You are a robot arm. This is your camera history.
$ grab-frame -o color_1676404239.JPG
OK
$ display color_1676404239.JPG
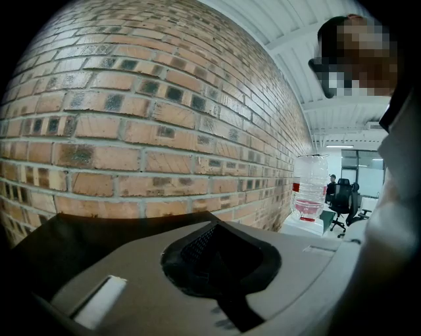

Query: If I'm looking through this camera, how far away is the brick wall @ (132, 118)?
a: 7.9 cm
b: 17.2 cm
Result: b: 17.2 cm
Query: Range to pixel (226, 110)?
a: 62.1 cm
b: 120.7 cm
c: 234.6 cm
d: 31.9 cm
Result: d: 31.9 cm
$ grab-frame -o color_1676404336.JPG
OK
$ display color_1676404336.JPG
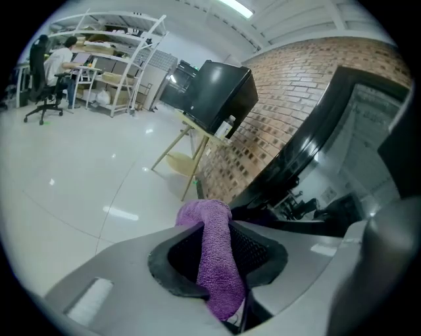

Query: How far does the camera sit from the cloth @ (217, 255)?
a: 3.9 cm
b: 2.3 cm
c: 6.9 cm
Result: c: 6.9 cm
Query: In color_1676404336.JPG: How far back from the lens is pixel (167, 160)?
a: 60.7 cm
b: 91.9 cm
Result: b: 91.9 cm
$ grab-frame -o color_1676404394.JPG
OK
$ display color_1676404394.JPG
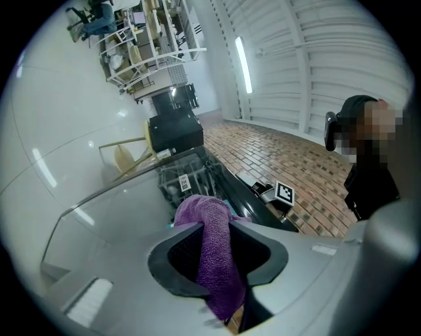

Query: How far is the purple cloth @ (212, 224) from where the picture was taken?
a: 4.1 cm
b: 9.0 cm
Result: b: 9.0 cm
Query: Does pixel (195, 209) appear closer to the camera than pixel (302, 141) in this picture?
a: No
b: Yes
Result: b: Yes
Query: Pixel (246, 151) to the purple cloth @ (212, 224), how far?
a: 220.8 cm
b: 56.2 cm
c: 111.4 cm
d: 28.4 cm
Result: c: 111.4 cm
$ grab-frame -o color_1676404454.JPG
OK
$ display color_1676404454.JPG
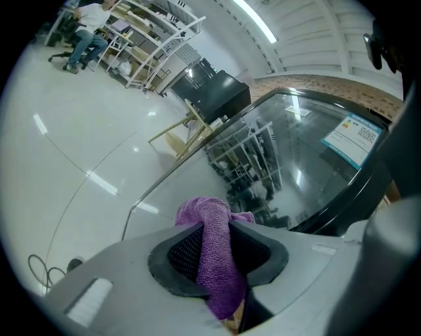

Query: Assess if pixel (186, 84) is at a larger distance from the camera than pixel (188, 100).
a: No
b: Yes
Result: b: Yes
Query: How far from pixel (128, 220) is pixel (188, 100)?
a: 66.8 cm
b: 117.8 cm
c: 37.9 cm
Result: b: 117.8 cm
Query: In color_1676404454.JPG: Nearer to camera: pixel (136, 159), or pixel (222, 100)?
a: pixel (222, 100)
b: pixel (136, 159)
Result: a: pixel (222, 100)
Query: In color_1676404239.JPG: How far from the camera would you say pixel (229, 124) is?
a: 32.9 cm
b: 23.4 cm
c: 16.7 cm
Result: a: 32.9 cm
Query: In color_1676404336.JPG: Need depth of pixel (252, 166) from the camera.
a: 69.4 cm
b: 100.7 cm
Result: a: 69.4 cm
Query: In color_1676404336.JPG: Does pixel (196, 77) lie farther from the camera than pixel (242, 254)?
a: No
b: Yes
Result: b: Yes
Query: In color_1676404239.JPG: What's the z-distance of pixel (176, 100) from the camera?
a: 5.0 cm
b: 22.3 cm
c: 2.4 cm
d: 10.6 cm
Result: b: 22.3 cm
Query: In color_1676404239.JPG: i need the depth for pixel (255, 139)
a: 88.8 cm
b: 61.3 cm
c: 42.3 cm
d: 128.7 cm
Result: c: 42.3 cm
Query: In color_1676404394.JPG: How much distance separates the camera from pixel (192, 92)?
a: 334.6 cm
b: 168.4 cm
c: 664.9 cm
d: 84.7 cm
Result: a: 334.6 cm
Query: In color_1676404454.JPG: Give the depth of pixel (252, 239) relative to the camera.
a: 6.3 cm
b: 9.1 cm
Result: a: 6.3 cm
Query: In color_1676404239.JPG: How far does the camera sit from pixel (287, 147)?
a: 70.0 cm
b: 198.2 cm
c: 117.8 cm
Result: a: 70.0 cm
